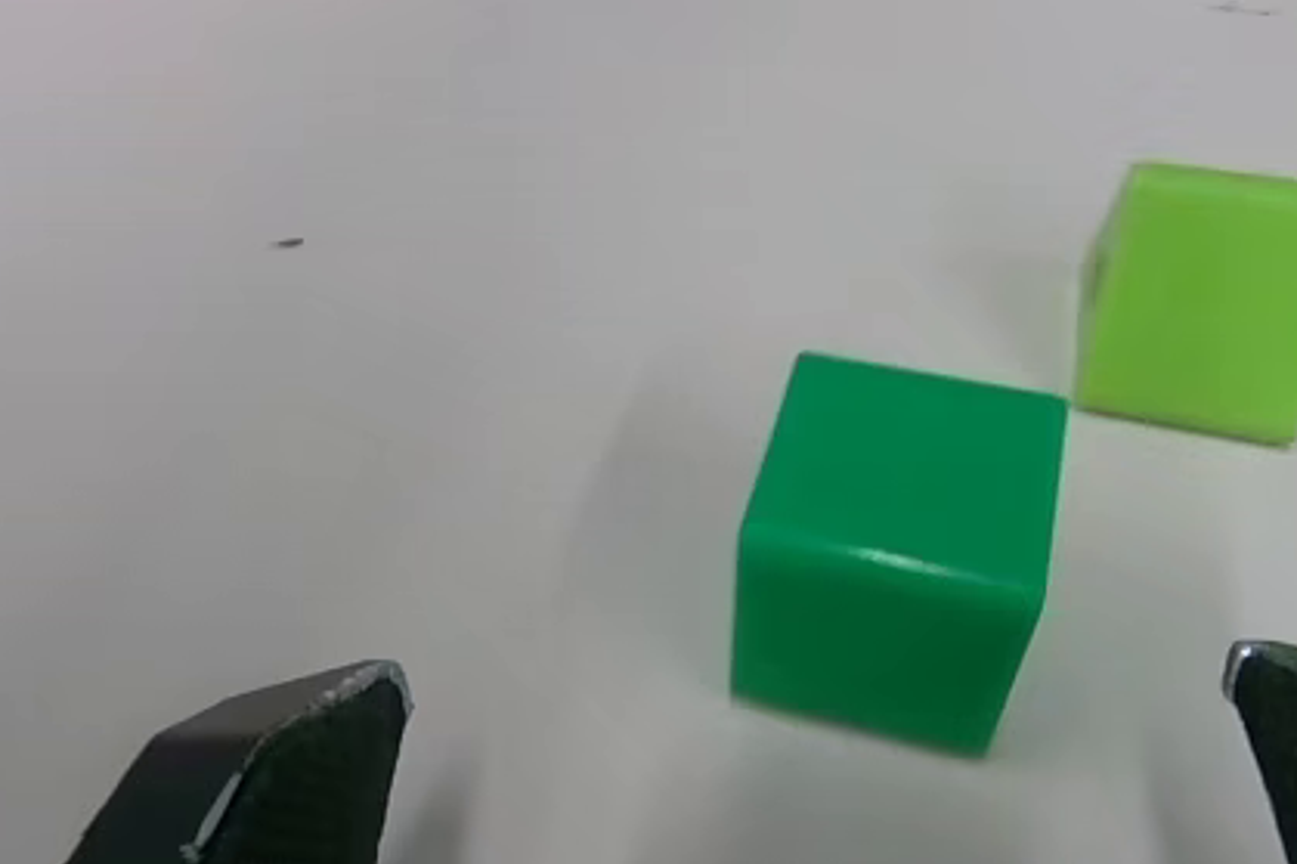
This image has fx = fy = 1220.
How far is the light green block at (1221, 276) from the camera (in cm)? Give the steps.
Actual span: about 3.5 cm
Opposite edges: (1191, 433), (1242, 175)
Apparent span = sqrt((1242 - 1191)^2 + (433 - 175)^2) = 263 px
Distance = focal length * actual span / apparent span = 1220 * 3.5 / 263 = 16.2 cm
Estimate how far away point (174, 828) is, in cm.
6.7
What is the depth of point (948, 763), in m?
0.132
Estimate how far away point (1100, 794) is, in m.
0.129
